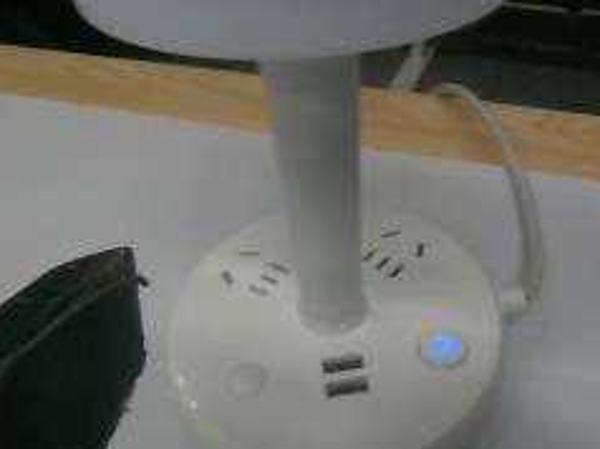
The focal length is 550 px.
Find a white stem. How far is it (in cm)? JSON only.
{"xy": [311, 84], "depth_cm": 12.5}
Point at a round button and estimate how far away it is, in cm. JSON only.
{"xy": [442, 346], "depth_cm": 17.8}
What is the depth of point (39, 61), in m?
0.443
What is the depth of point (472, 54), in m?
1.753
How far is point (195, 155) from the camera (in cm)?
31.1
